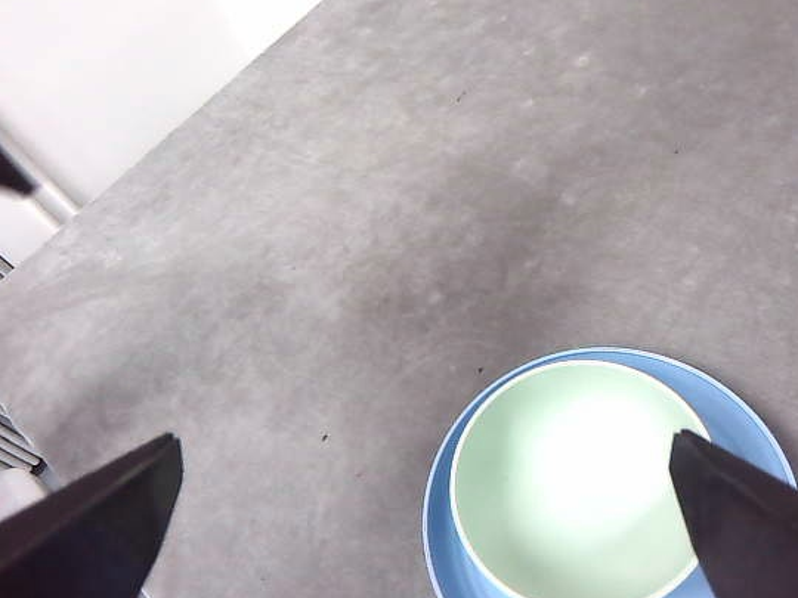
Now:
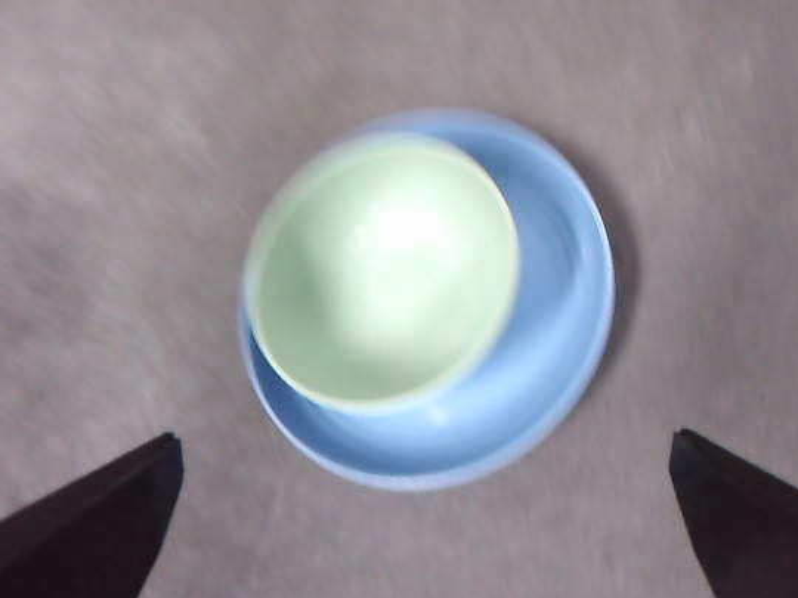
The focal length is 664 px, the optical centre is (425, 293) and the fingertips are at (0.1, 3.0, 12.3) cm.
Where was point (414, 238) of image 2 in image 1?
[606, 457]
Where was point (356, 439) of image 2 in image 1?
out of view
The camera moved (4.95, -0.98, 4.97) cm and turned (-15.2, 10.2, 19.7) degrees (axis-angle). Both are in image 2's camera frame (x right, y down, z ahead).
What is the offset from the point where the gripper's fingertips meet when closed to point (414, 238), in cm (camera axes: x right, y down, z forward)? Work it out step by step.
In image 1: (606, 457)
Lens distortion: small
Without the rotation = (606, 457) rotated by (15.2, -10.2, -19.7) degrees = (496, 231)
Shift in x = 496 - 414 = 82 px
Pixels from centre = 496 - 425 = 71 px
Depth = (focal length · move right - pixels from centre · move ahead) / shift = (664 · 4.95 - 71 · 4.97) / 82 = (3286.8 - 352.87) / 82 = 2933.93 / 82 = 35.8 cm
Right of the camera = (x - centre x) · depth / focal length = (414 - 425) · 35.8 / 664 = -0.6 cm
Down from the camera = (y - centre y) · depth / focal length = (238 - 293) · 35.8 / 664 = -3.0 cm
Offset = (right, down, depth) - fingertips = (-0.6, -3.0, 35.8) - (0.1, 3.0, 12.3) = (-0.7, -6.0, 23.5) cm
Between the fingers? no
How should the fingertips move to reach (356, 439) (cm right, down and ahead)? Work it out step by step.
In image 1: out of view, so can't triangulate
Estimated depth ≈ 35.0 cm
Right of the camera = (x - centre x) · depth / focal length = (356 - 425) · 35.0 / 664 = -3.6 cm
Down from the camera = (y - centre y) · depth / focal length = (439 - 293) · 35.0 / 664 = 7.7 cm
Offset = (right, down, depth) - fingertips = (-3.6, 7.7, 35.0) - (0.1, 3.0, 12.3) = (-3.7, 4.7, 22.7) cm
Between the fingers? no
